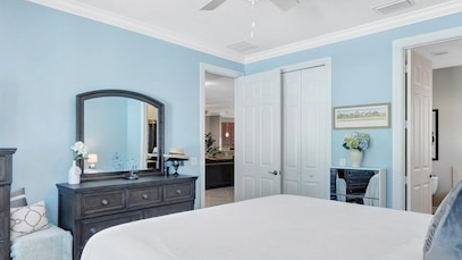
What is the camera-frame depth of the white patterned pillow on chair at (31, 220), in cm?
252.7
